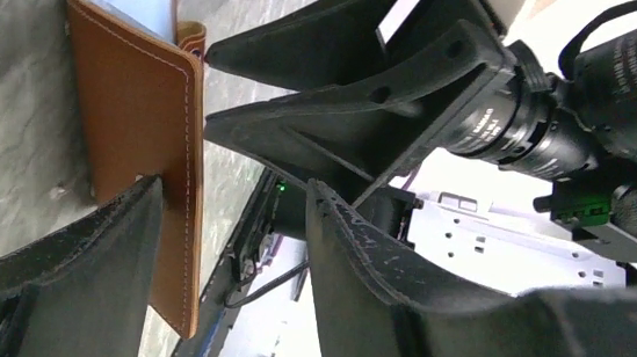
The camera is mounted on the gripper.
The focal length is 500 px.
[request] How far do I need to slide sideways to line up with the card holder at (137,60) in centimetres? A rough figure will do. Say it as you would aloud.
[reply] left: three centimetres
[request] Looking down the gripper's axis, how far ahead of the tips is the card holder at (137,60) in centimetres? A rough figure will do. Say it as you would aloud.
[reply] three centimetres
